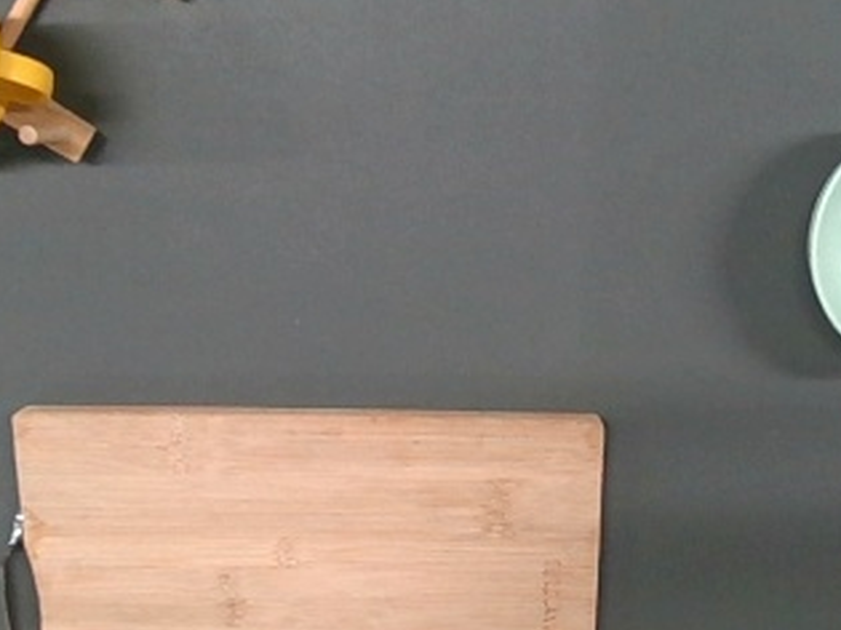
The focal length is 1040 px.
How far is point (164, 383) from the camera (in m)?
0.585
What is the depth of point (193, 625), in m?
0.608
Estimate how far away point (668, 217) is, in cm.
56.8
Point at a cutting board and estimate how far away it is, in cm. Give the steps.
Location: (311, 601)
Opposite edges: (39, 596), (594, 603)
Span in the image = √((594 - 39)² + (603 - 596)²) = 555 px
True span ≈ 32.5 cm
Distance = focal length · true span / span in the image = 1040 · 32.5 / 555 = 60.9 cm
